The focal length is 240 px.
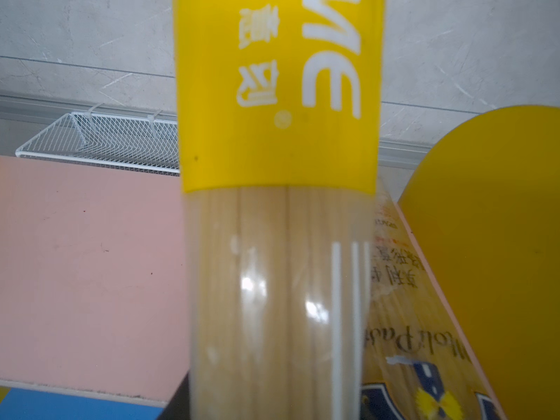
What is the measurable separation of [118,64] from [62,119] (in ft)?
0.36

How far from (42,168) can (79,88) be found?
0.16 meters

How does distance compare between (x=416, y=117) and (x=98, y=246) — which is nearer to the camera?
(x=98, y=246)

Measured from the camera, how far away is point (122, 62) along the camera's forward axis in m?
0.31

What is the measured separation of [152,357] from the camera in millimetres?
136

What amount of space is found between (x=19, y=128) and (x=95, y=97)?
138 millimetres

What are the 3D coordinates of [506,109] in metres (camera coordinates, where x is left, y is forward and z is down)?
(-0.145, 0.161, -0.060)

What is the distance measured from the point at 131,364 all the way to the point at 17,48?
1.440ft

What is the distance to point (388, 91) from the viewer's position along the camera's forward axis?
0.32m

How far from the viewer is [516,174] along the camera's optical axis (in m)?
0.15

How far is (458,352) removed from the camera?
12.9cm

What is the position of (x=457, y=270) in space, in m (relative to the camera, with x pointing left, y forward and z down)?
(-0.134, 0.187, 0.043)

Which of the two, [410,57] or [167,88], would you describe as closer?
[410,57]

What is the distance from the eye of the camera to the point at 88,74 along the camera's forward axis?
32.1cm

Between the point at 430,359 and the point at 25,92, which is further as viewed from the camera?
the point at 25,92

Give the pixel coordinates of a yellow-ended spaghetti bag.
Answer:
(279, 291)

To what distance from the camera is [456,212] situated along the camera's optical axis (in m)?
0.19

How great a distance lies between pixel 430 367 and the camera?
4.74 inches
